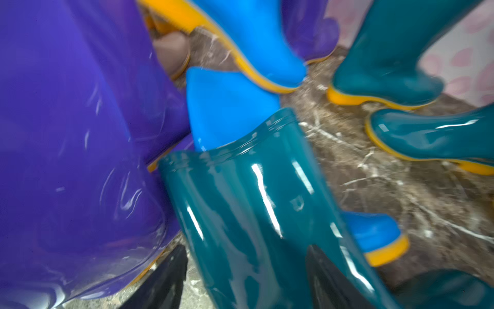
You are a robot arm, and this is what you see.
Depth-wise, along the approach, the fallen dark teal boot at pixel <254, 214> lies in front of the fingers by 7.1 cm.
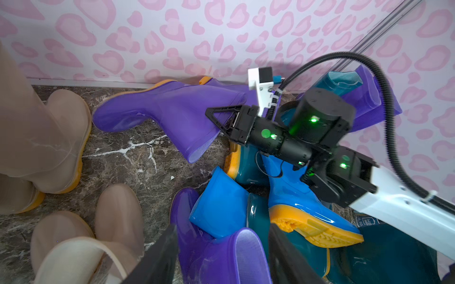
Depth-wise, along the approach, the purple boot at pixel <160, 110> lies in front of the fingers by 29.0 cm.
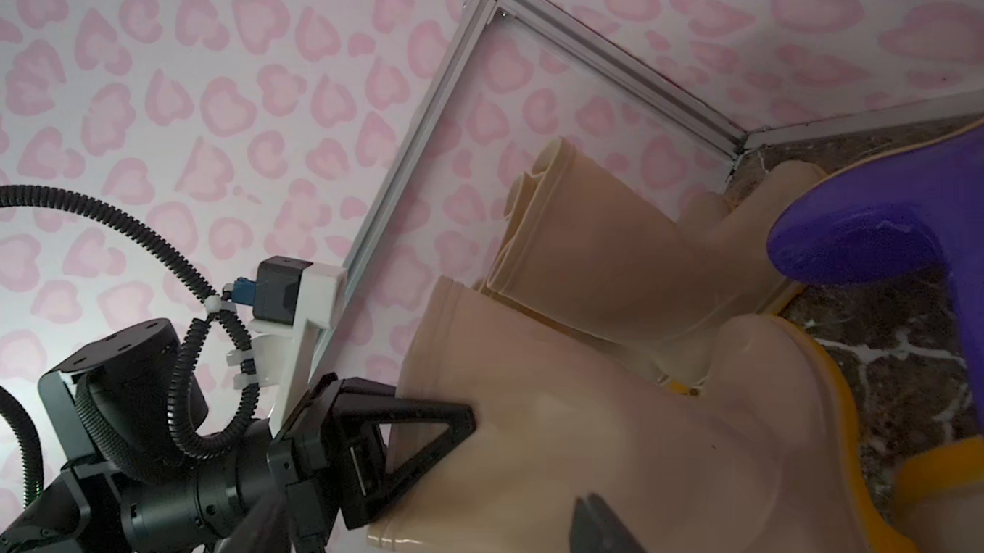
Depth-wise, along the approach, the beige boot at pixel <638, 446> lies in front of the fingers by 13.2 cm.
